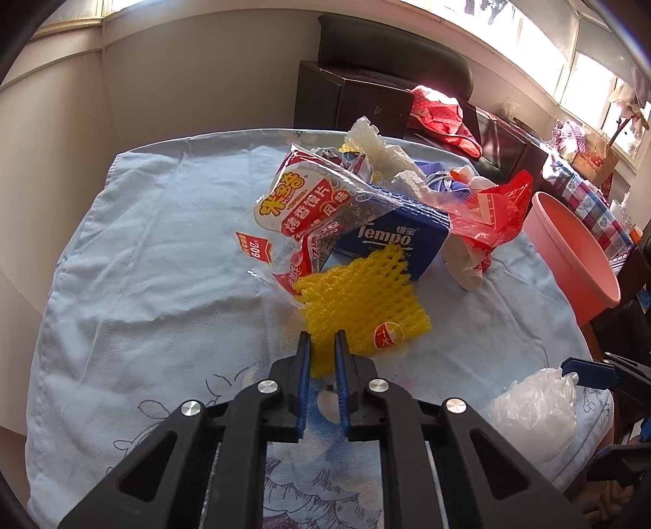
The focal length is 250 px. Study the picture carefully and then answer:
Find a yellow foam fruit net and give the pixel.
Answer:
(358, 309)

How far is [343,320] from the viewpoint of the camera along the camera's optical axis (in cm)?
12.4

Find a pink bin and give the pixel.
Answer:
(578, 252)

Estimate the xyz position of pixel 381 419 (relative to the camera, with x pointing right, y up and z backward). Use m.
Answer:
(0.018, -0.044, -0.067)

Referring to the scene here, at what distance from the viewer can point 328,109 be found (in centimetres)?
52.5

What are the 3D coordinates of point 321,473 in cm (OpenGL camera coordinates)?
(-0.1, -9.5, -9.3)

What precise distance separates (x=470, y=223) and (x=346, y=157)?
0.11 meters

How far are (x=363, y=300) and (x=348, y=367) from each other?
0.157ft

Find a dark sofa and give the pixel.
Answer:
[391,61]

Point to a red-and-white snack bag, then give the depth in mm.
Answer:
[301,204], 114 mm

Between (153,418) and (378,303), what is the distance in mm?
140

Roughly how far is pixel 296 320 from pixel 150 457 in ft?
0.36

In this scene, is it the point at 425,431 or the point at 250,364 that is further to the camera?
the point at 250,364

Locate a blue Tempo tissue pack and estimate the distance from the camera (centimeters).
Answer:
[391, 236], 15.3 centimeters

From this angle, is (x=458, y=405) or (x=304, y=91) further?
(x=304, y=91)

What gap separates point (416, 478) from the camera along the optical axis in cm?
4.1

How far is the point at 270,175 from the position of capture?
0.777 feet

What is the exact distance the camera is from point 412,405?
6.7 centimetres

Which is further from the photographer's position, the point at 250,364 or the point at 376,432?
the point at 250,364

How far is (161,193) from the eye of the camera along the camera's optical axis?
0.673 feet

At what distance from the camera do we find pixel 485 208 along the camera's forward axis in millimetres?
132

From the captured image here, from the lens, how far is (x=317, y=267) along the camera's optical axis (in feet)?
0.45
